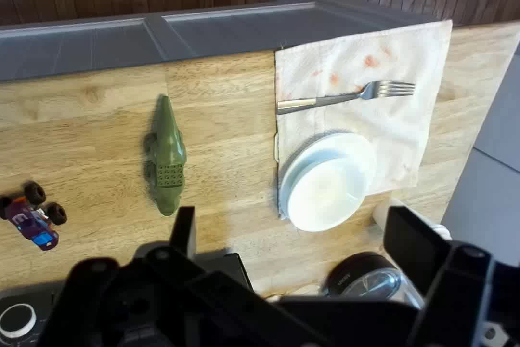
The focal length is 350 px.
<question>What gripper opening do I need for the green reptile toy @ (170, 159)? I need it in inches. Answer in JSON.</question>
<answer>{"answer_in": 1.8}</answer>
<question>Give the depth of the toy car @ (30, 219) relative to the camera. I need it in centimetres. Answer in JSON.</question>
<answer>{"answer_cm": 43.3}</answer>
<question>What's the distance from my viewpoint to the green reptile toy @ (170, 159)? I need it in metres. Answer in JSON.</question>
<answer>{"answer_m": 0.418}</answer>
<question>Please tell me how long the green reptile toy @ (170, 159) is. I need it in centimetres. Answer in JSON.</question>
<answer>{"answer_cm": 15.5}</answer>
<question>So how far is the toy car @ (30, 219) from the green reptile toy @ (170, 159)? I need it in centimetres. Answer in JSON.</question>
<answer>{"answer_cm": 18.9}</answer>
